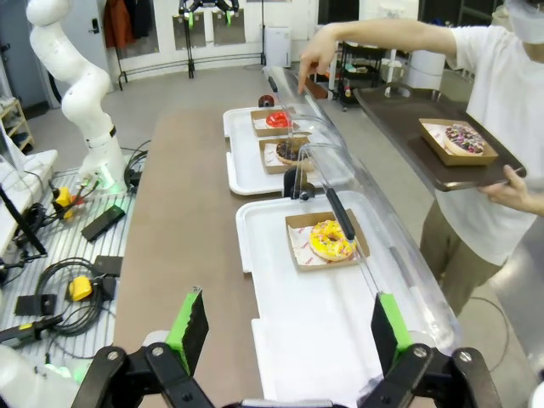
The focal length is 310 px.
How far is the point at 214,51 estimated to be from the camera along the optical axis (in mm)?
3803

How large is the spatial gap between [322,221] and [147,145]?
2.285 metres

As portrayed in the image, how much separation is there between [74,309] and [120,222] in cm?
32.5

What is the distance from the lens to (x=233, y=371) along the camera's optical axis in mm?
439

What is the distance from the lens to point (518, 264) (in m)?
1.599

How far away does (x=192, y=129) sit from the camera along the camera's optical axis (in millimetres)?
987

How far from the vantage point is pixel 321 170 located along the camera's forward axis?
0.520 m

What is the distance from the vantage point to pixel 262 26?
3638mm

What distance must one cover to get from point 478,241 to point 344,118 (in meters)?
2.429

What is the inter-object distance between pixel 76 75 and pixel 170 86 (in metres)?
3.144

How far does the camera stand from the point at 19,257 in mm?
747

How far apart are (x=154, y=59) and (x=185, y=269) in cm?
415.6

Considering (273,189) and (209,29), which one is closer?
(273,189)

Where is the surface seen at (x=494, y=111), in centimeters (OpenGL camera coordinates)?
(50.1, 22.5, -54.6)

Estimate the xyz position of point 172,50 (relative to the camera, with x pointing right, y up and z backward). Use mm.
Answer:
(-1389, 2216, -3713)

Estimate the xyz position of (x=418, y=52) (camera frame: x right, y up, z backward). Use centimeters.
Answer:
(151.7, 165.5, -267.1)

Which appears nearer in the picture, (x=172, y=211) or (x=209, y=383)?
(x=209, y=383)

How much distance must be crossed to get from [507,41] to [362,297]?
2.040 ft

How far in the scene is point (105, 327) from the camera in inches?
24.66

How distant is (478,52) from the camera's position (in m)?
0.533

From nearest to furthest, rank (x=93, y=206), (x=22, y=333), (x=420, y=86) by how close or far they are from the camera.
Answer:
(x=22, y=333)
(x=93, y=206)
(x=420, y=86)

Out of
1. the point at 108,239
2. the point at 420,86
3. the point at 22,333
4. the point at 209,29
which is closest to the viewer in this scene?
the point at 22,333

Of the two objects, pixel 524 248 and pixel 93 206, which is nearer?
pixel 93 206
